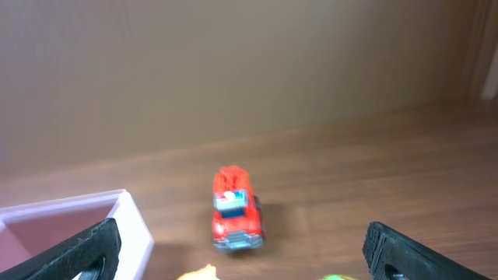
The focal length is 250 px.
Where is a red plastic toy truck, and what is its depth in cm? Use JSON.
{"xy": [237, 226], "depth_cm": 30.2}
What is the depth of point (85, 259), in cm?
7.5
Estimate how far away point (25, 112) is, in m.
0.598
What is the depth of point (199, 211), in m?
0.409
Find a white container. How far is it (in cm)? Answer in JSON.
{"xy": [40, 224], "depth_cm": 34.3}
